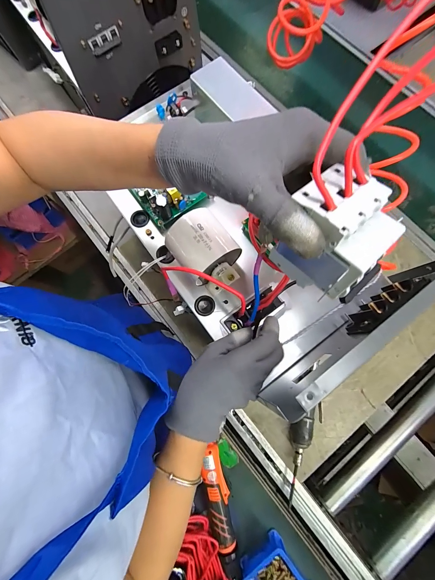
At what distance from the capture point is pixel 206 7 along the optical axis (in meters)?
0.80

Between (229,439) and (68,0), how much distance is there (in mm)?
790

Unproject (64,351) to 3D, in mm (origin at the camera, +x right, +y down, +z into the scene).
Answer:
(-138, 55, 220)

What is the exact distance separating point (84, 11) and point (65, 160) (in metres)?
0.32

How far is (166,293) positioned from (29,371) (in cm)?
45.3

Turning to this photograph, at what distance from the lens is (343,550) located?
0.50m

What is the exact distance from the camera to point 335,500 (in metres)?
0.54

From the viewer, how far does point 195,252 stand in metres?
0.30

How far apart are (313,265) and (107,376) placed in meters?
0.22

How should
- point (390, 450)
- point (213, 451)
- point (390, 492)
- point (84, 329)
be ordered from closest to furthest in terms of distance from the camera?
point (84, 329), point (213, 451), point (390, 450), point (390, 492)

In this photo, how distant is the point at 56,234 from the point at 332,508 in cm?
123.8

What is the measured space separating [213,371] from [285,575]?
50.1cm

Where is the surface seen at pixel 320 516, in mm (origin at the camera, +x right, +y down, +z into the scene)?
(217, 476, 513)

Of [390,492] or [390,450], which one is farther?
[390,492]

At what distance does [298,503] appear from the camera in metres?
0.51

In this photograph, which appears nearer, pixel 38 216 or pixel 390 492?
pixel 38 216

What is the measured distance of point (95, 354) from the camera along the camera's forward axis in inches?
9.86

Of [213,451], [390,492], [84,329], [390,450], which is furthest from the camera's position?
[390,492]

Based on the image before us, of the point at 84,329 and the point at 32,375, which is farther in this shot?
the point at 84,329

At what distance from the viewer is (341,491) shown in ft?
1.77

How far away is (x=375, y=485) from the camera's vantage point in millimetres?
1034

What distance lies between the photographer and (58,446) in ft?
0.54

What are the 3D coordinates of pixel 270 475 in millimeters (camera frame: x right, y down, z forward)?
(114, 400, 528)
